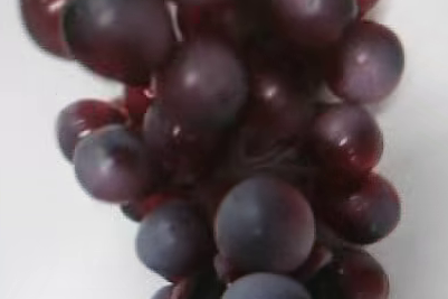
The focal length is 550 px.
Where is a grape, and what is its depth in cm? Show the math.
Position in the image: (265, 231)
Opposite edges: (216, 223), (313, 223)
Span in the image = 313 - 216 = 97 px
Real span: about 1.9 cm
Distance = focal length * real span / span in the image = 550 * 1.9 / 97 = 10.8 cm
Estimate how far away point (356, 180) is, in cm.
13.0
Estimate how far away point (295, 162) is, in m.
0.129
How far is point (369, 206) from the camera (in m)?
0.128
